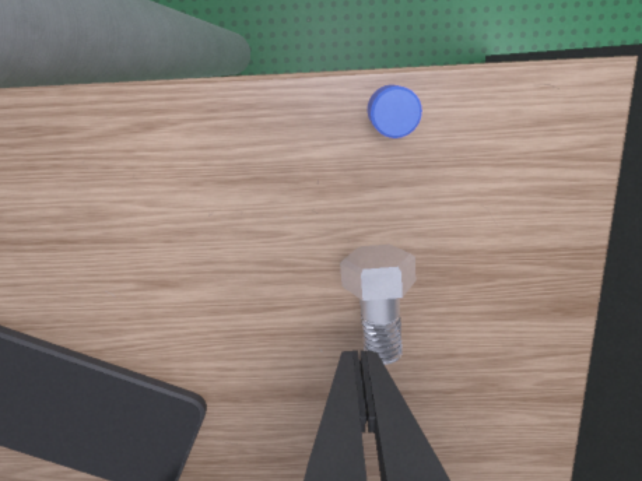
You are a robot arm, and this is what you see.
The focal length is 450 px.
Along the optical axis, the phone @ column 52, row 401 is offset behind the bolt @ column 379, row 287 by 5 centimetres.
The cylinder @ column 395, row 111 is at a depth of 19 centimetres.
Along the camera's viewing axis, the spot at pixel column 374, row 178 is 22 centimetres out.
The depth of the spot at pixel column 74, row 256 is 24 centimetres.
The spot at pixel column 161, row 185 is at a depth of 22 centimetres.
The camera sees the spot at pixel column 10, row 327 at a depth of 25 centimetres.
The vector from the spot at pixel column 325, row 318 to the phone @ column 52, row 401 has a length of 16 centimetres.
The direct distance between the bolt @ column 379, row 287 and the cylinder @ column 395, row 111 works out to 8 centimetres.
